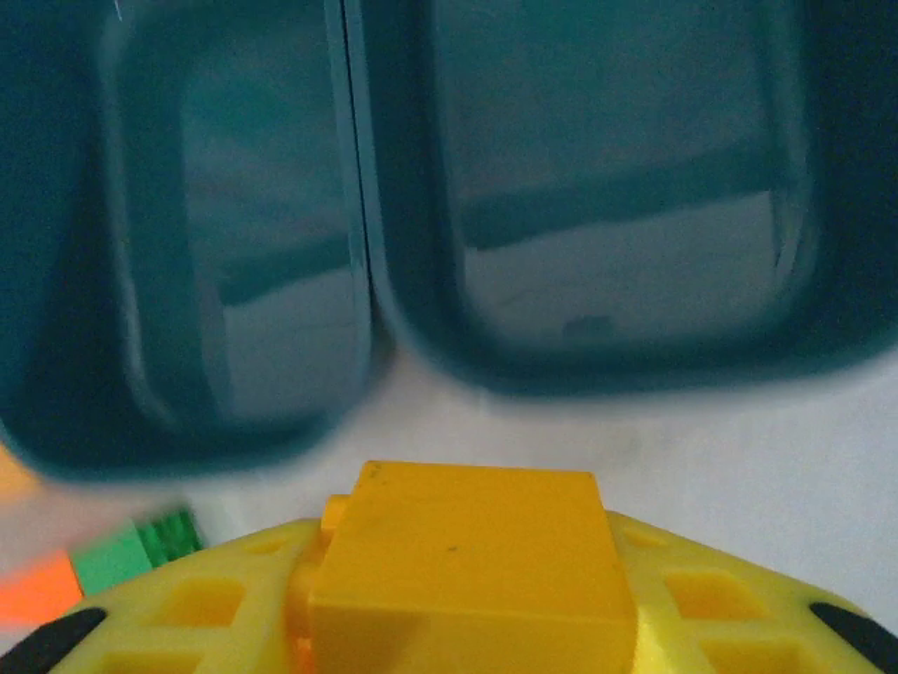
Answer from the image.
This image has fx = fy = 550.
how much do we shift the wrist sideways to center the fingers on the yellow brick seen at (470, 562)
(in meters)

Looks like 0.002 meters to the right.

